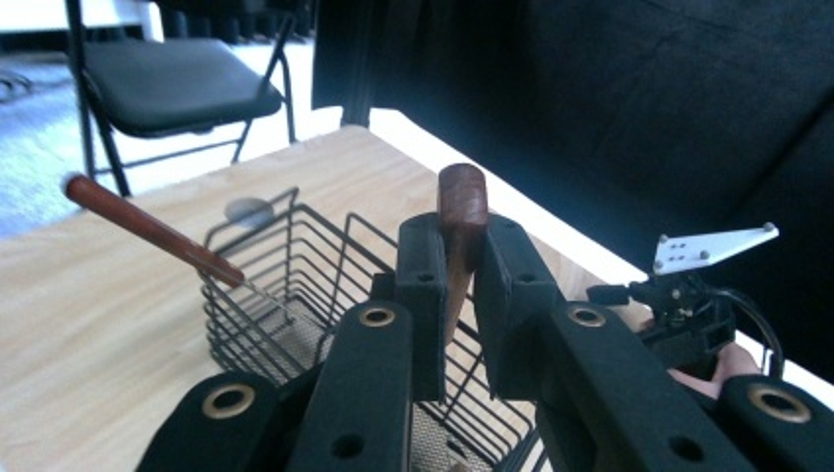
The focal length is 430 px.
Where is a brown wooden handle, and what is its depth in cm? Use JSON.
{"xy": [85, 191], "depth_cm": 18.2}
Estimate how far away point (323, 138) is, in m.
0.59
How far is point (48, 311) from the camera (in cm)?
32.5
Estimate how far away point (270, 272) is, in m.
0.40
